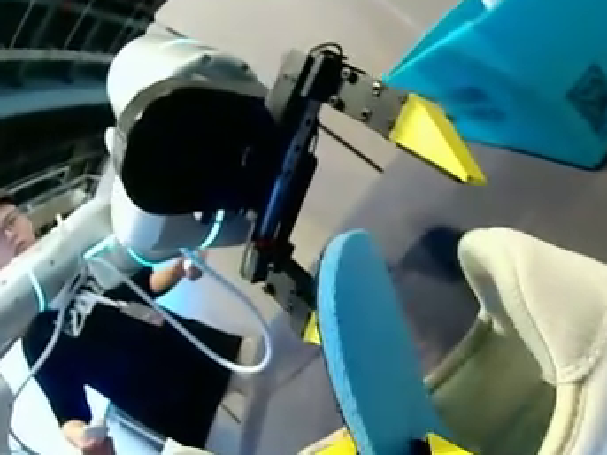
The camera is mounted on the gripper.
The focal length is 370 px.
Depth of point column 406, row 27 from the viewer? Roughly 5.0ft.
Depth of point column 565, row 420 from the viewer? Roughly 0.2ft.
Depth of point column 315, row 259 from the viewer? Roughly 6.4ft.
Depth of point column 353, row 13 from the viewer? Roughly 4.9ft.
